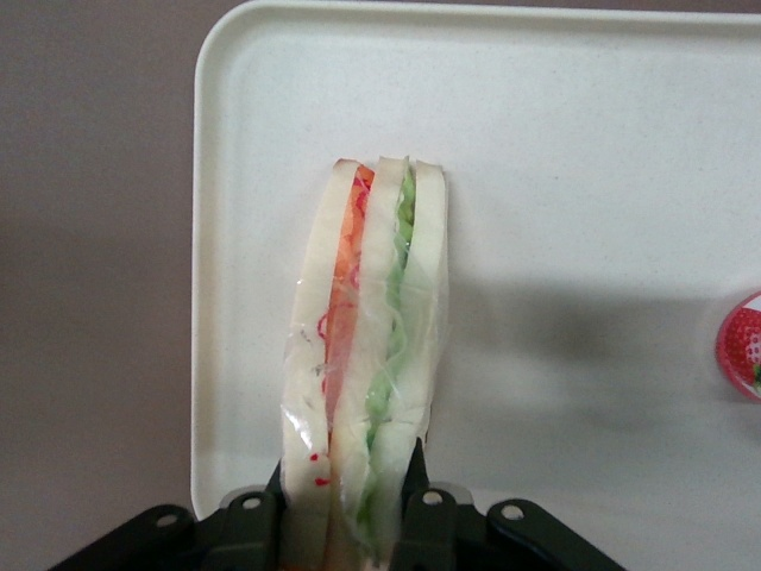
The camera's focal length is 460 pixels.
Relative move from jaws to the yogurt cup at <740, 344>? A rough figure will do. Right: 0.15 metres, up: 0.03 metres and forward: 0.01 metres.
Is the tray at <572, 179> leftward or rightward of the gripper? Right.
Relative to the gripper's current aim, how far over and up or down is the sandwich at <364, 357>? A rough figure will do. Right: 0.01 metres and up: 0.04 metres.
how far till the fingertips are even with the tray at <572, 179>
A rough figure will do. Around 0.04 metres.
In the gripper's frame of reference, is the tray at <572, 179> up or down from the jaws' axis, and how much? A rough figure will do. Up: 0.09 metres.
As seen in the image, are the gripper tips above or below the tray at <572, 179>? Below.
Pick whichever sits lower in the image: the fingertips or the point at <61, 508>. The point at <61, 508>.
